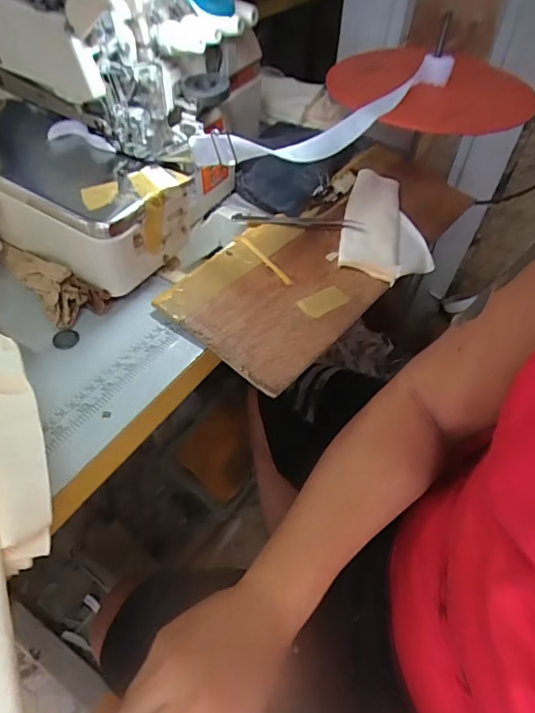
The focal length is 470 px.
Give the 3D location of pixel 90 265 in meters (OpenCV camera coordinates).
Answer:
(-0.156, -0.080, 0.413)

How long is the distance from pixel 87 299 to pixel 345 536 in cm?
29.7

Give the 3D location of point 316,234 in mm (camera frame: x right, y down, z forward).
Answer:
(54, -135, 516)

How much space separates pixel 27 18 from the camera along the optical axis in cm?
36.3

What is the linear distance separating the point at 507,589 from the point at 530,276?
0.185m

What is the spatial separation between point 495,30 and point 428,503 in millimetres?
855

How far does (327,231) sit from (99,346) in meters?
0.273

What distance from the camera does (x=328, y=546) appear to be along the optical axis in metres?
0.367

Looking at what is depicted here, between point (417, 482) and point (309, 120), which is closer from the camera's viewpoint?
point (417, 482)

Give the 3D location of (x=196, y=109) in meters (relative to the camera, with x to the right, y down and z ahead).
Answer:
(-0.066, -0.231, 0.438)

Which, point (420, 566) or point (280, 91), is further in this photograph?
point (280, 91)

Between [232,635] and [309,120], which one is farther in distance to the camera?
[309,120]

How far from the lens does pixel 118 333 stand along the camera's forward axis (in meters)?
0.425

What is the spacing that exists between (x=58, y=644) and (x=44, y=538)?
2.335 feet

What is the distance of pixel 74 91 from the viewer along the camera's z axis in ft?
1.298

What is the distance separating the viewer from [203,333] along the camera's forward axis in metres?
0.416

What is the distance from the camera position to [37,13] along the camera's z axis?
35.7 cm

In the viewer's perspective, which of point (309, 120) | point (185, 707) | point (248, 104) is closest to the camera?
point (185, 707)

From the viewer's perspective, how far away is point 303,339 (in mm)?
428

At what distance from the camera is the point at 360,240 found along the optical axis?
0.521 metres

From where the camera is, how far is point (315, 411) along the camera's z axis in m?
0.618

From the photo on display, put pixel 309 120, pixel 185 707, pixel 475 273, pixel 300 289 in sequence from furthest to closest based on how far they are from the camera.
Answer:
pixel 475 273 > pixel 309 120 > pixel 300 289 > pixel 185 707

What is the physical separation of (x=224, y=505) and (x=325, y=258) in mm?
673
